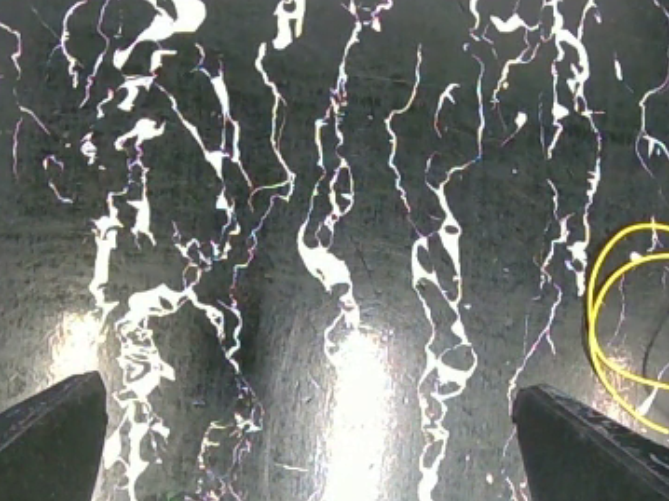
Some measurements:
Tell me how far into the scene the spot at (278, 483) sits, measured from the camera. 12.9in.
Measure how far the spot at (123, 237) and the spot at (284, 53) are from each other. 4.5in.
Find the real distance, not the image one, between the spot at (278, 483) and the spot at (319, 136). 6.4in.
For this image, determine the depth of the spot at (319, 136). 13.7in.
